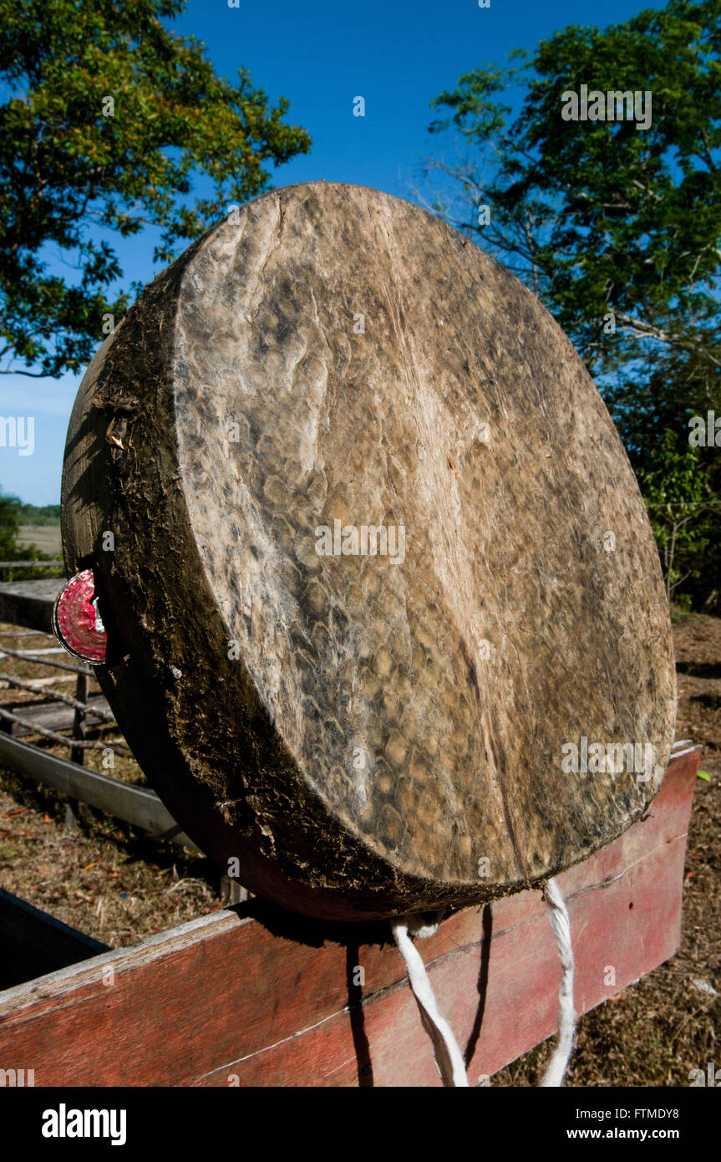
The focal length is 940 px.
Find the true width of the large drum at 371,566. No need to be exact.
454 mm wide.
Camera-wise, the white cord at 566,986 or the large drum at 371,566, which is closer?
The closer one is the large drum.
